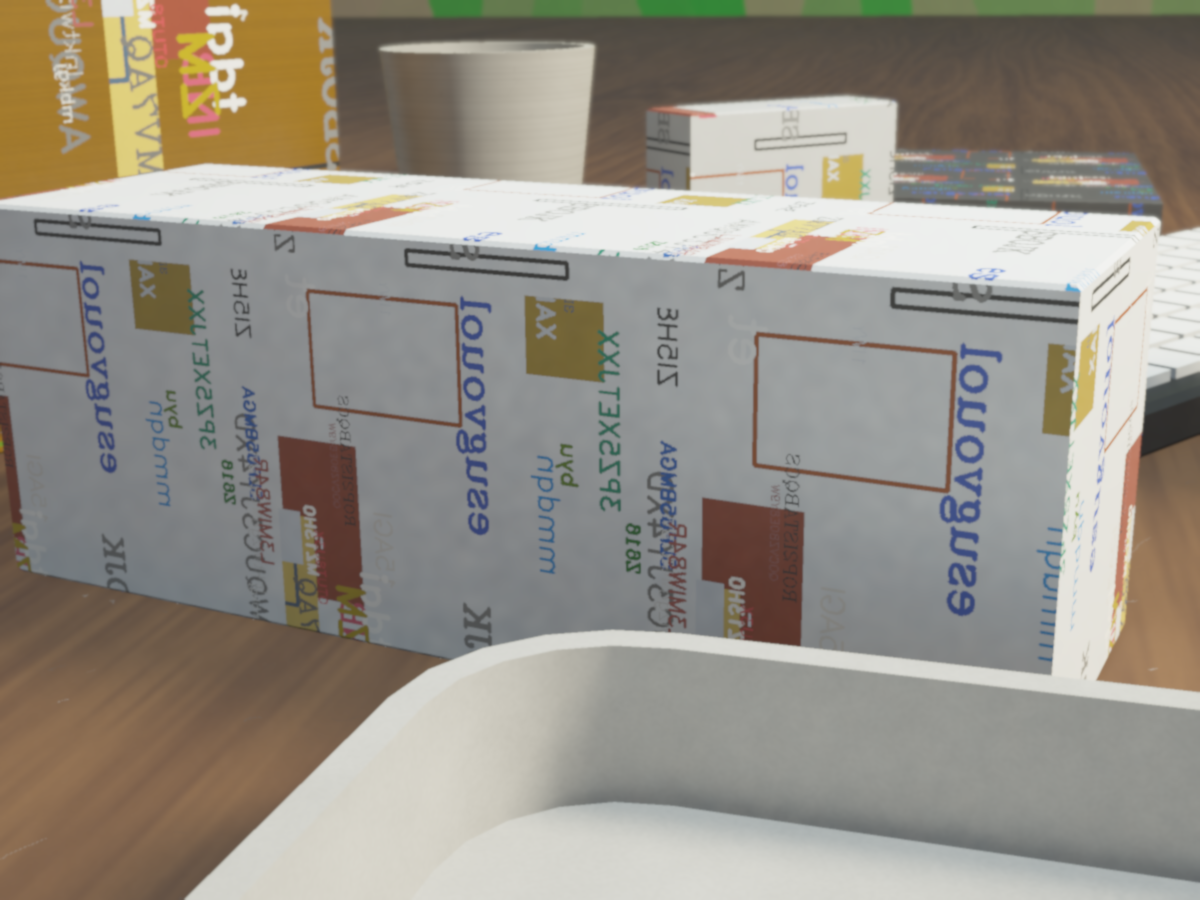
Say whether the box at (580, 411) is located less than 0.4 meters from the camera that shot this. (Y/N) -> Y
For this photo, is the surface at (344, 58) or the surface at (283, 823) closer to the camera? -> The surface at (283, 823) is closest.
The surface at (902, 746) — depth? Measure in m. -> Close to 0.220 meters.
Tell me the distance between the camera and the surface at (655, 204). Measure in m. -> Approximately 0.301 meters.
